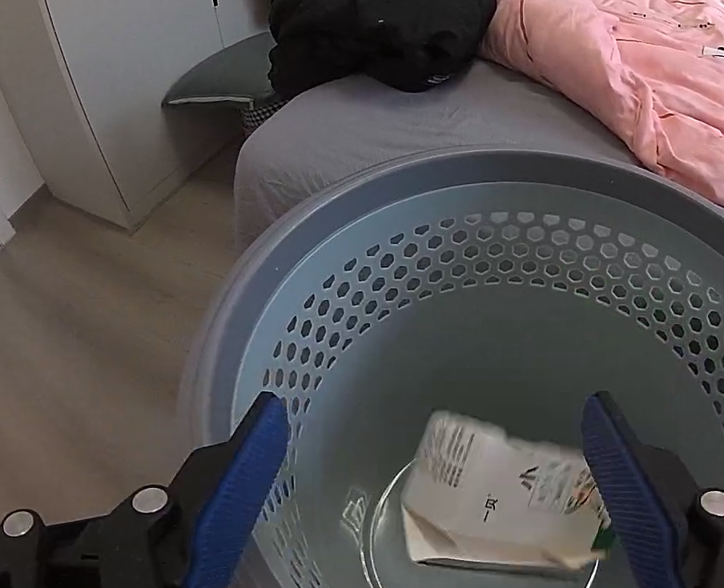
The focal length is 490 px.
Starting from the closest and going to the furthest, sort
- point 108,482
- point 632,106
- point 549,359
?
point 549,359 → point 632,106 → point 108,482

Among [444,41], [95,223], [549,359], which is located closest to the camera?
[549,359]

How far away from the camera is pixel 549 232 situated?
256 millimetres

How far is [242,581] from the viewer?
110mm

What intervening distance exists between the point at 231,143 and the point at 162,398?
2.930ft

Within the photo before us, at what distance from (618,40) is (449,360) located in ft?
1.984

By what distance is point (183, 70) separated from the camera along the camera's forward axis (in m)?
1.230

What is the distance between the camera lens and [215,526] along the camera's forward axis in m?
0.077

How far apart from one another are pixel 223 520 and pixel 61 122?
1.376 metres

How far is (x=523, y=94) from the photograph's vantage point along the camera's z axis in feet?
1.906

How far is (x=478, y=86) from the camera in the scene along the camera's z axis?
60.9cm

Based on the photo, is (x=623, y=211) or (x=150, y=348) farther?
(x=150, y=348)

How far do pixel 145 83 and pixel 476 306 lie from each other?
1.216 metres

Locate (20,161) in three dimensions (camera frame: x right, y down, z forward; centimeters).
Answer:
(-120.0, -44.0, 135.8)

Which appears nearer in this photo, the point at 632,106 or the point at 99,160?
the point at 632,106

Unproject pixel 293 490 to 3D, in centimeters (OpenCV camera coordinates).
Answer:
(-3.3, 9.0, 21.3)

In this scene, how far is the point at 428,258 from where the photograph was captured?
267 millimetres

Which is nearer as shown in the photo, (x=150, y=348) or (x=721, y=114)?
(x=721, y=114)

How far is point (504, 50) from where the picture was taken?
0.617 m

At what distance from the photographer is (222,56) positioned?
47.55 inches

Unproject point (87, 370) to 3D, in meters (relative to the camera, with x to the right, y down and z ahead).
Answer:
(-0.642, 0.174, 1.008)

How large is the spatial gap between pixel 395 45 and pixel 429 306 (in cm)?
40.2

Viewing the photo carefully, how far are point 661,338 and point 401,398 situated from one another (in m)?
0.165
